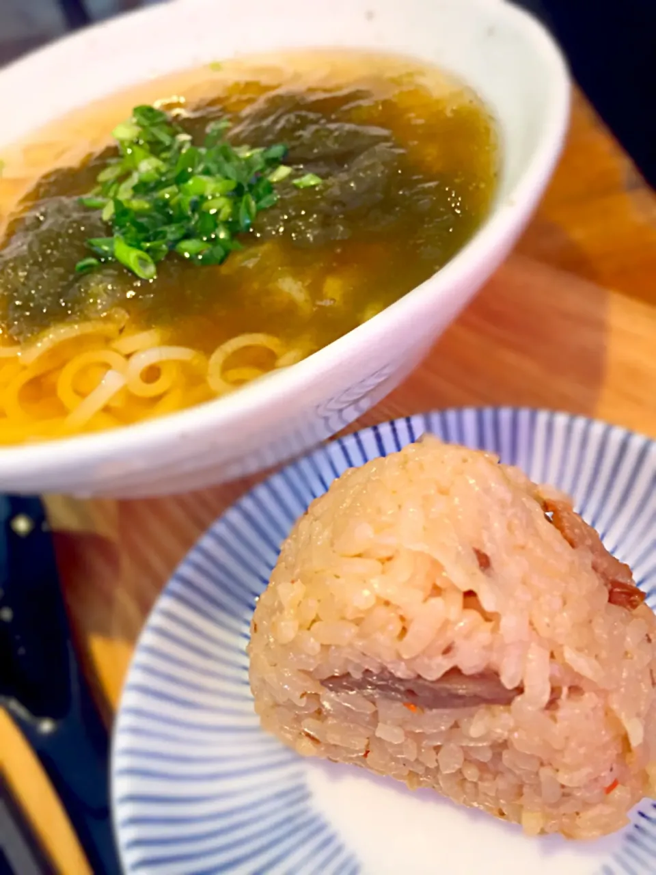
lens-to-green onion garnish at column 180, row 193 distance (millimetres):
301
longest side of the green onion garnish at column 180, row 193 (millimetres):
60
